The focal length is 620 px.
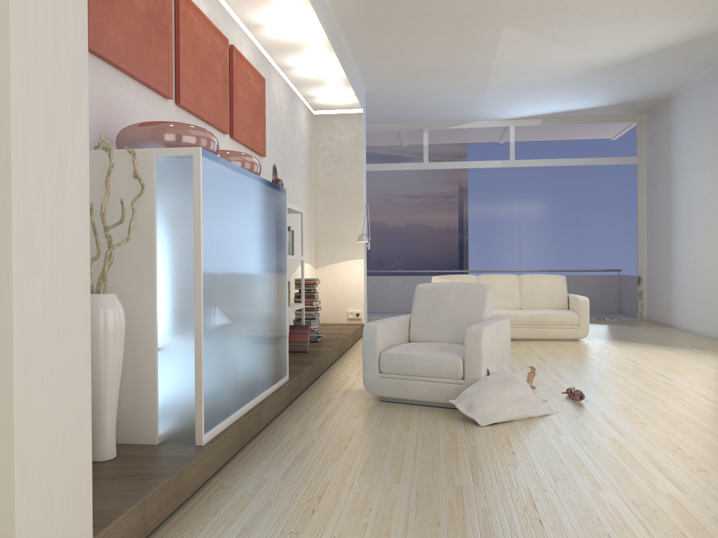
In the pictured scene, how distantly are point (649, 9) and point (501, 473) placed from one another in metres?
5.42

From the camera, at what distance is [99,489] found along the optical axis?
2346 millimetres

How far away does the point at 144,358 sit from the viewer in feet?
9.61

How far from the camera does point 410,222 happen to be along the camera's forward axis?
56.9 feet

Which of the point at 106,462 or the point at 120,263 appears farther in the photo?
the point at 120,263

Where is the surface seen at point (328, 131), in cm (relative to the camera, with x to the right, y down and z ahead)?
(-44, -198, 894)

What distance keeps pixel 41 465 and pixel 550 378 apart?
14.9ft

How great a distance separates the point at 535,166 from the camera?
1109 centimetres

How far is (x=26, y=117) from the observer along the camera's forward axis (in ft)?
5.34

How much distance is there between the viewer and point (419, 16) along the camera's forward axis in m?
6.45

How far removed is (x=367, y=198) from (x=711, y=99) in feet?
31.0

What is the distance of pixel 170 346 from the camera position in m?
2.92

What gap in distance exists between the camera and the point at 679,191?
9.34m

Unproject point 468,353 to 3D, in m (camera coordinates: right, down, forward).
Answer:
(0.74, 0.58, 4.24)

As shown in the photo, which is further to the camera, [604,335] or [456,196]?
[456,196]

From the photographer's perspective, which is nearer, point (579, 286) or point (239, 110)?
point (239, 110)

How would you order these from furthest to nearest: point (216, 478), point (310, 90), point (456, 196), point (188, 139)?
point (456, 196) → point (310, 90) → point (188, 139) → point (216, 478)

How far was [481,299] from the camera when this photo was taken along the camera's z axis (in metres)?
4.84

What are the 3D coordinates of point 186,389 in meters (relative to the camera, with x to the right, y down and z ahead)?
(-0.81, 0.56, 2.91)

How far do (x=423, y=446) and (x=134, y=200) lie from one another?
6.49ft

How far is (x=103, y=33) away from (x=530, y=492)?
10.2 ft

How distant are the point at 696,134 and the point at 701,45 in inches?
65.3

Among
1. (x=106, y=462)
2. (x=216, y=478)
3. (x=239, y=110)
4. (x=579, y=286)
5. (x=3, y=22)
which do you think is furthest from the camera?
(x=579, y=286)
